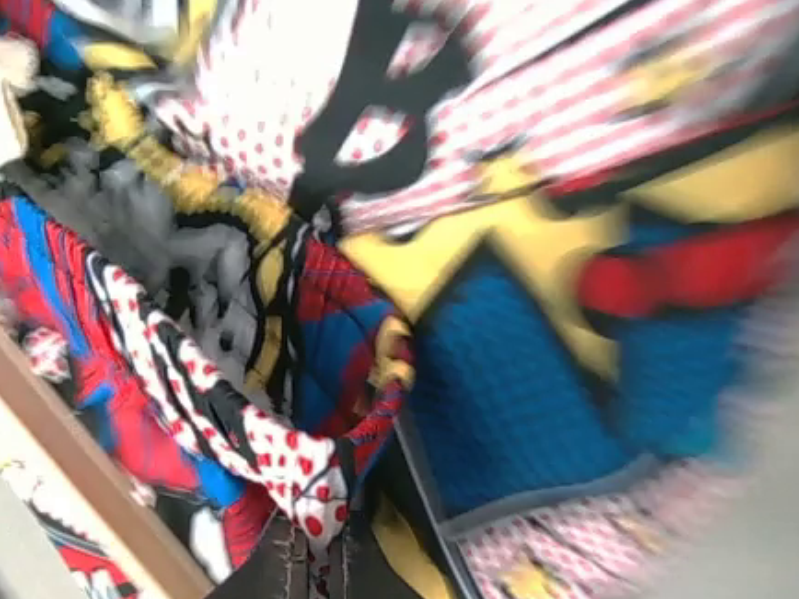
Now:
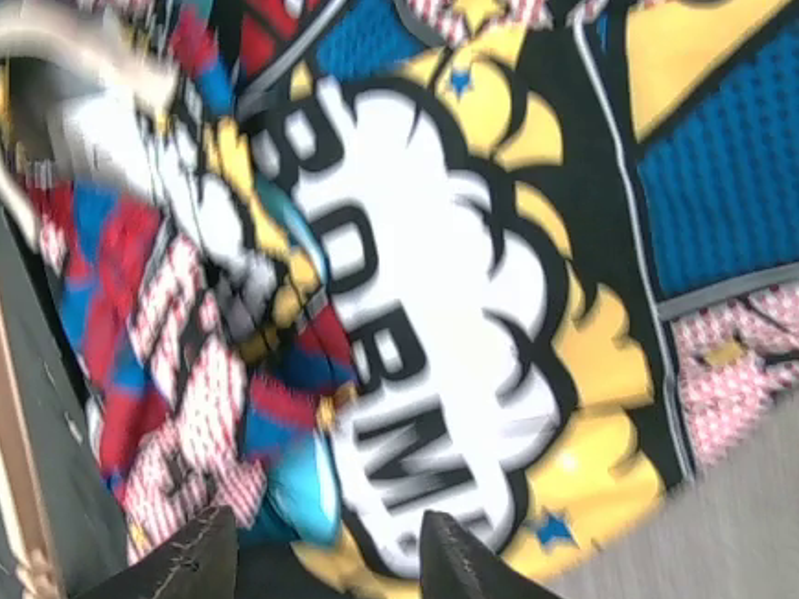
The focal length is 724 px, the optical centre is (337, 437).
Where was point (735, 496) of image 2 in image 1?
out of view
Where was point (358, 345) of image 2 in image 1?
hidden
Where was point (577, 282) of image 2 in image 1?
hidden
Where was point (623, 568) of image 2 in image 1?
out of view
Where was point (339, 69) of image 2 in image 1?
hidden
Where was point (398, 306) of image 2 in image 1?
hidden
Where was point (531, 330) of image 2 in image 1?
hidden
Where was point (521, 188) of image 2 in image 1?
hidden
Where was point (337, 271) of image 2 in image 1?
hidden
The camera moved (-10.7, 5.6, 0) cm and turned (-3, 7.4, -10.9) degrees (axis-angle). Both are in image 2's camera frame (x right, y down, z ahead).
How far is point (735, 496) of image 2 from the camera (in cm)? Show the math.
Same point in image 1: out of view, so can't triangulate
Depth ≈ 23.9 cm
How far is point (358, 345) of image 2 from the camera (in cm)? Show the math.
Same point in image 1: hidden, so can't triangulate
Depth ≈ 24.7 cm
